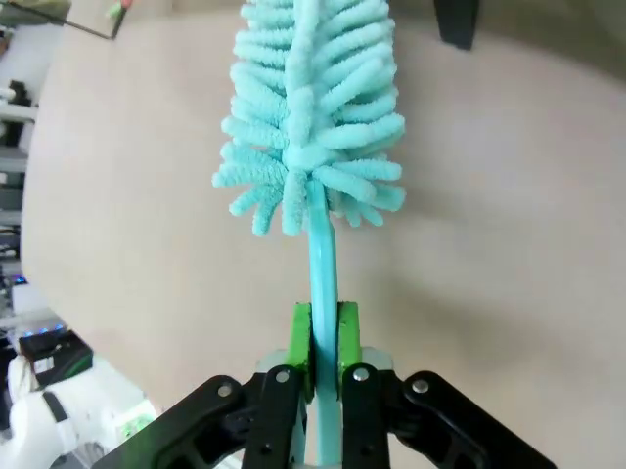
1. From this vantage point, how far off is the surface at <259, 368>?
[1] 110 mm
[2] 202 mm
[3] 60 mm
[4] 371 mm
[1]
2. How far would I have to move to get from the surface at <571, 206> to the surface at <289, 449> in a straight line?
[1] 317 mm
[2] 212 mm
[2]
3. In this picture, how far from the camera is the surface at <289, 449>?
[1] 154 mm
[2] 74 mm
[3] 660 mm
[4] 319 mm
[2]
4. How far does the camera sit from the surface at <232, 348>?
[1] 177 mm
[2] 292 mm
[2]
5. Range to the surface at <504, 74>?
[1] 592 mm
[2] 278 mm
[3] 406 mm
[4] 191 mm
[4]
